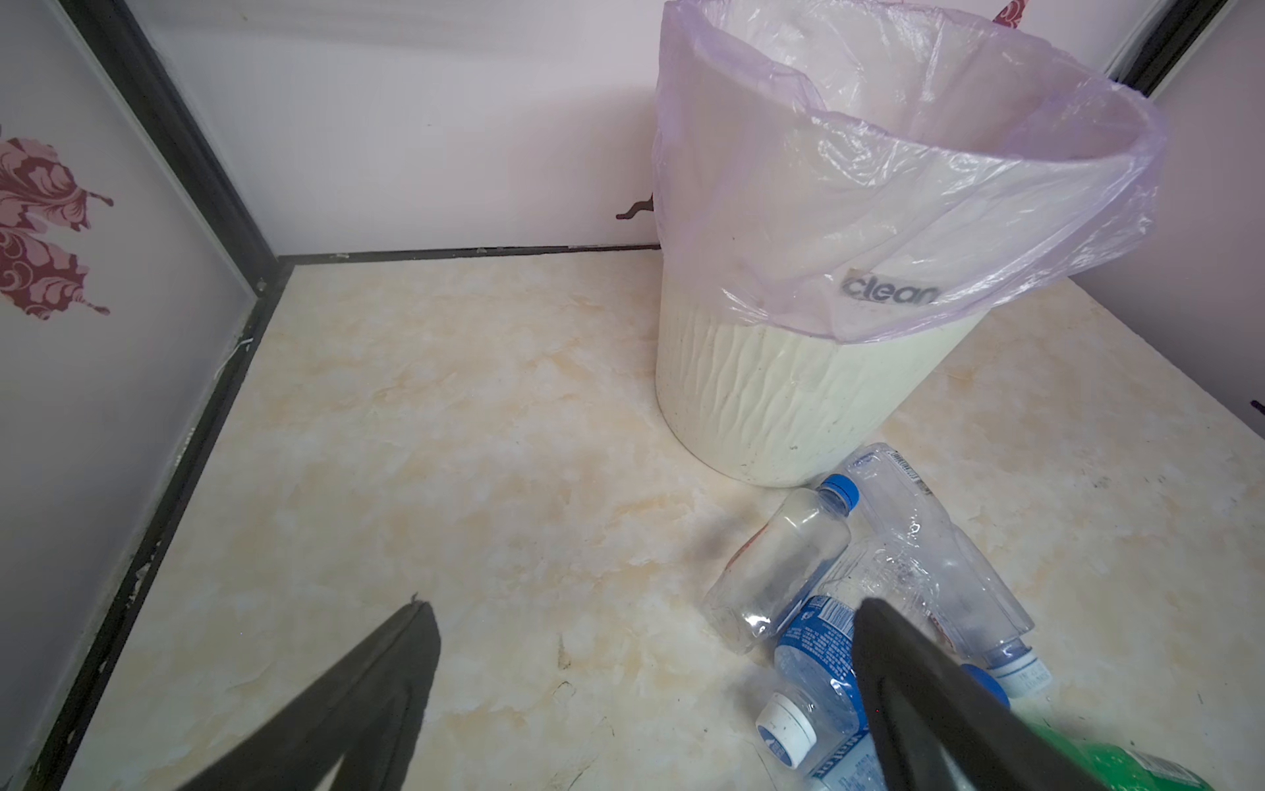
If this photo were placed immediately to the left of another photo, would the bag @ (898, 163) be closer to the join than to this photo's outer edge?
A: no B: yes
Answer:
B
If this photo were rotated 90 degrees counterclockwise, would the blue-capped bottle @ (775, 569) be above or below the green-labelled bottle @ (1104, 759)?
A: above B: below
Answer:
B
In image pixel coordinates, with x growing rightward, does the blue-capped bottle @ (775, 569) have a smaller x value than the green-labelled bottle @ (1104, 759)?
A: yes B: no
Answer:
A
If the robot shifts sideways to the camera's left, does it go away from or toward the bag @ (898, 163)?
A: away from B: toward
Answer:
A
